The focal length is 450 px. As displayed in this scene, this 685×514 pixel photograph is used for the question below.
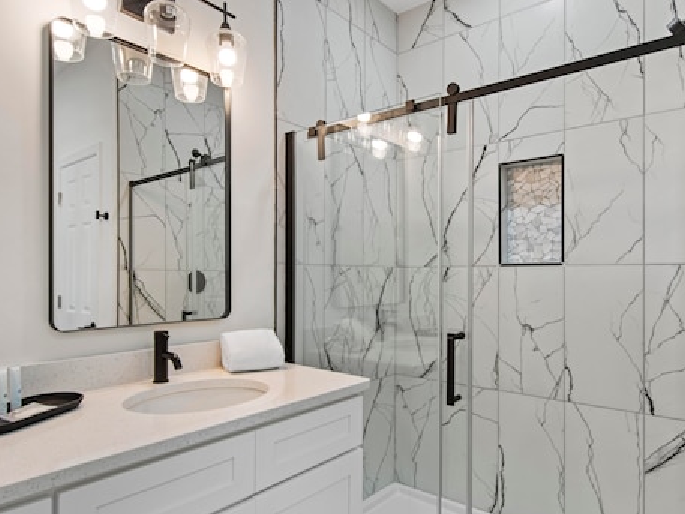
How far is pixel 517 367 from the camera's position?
2172mm

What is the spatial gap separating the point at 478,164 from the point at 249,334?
4.71ft

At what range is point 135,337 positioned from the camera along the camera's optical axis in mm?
1523

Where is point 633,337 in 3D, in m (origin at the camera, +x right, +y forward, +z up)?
(1.23, 1.88, -0.34)

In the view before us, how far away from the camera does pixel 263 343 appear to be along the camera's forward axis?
5.55 ft

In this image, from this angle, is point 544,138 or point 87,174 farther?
point 544,138

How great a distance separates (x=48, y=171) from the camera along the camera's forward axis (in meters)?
1.33

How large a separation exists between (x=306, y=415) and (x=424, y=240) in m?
0.80

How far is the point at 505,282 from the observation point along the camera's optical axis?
7.28ft

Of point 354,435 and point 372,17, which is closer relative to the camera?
point 354,435

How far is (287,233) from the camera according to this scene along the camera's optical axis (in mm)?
2055

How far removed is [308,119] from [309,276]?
29.6 inches

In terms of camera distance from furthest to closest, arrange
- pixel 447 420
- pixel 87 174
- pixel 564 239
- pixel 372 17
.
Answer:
pixel 372 17
pixel 564 239
pixel 447 420
pixel 87 174

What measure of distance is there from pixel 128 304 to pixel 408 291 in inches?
39.5

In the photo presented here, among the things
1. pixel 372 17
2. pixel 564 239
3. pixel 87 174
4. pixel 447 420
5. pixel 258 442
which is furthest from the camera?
pixel 372 17

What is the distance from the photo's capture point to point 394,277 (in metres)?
1.82

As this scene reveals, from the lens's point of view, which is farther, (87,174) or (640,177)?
(640,177)

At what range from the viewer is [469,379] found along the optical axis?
5.62 feet

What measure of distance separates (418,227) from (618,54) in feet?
2.72

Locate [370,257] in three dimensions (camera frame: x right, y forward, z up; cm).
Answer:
(12, 190, 0)

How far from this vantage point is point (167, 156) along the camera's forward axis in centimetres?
163

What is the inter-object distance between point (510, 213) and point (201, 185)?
148 centimetres

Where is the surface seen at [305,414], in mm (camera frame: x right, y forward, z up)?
(-110, 1330, -467)
